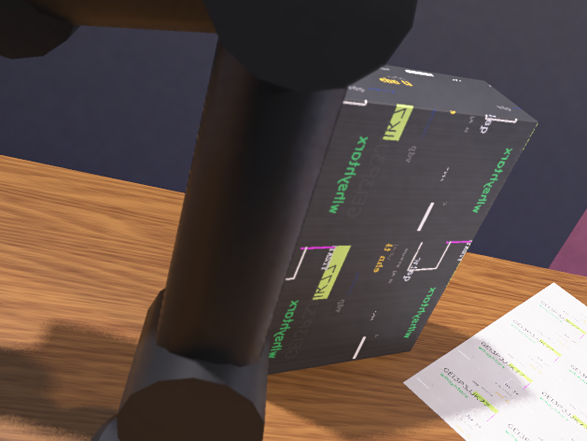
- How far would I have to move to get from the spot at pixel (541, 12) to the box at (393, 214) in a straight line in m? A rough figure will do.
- Somewhere around 0.61 m.
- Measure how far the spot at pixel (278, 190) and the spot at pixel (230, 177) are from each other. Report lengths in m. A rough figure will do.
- 0.02 m or so.
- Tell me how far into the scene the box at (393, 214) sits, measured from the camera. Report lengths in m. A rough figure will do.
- Maybe 0.43 m.
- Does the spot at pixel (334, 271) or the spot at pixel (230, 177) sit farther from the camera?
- The more distant is the spot at pixel (334, 271).
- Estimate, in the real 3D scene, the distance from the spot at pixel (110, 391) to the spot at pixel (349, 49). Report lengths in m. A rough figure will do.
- Close to 0.30 m.
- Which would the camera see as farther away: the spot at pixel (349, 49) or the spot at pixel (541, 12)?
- It's the spot at pixel (541, 12).
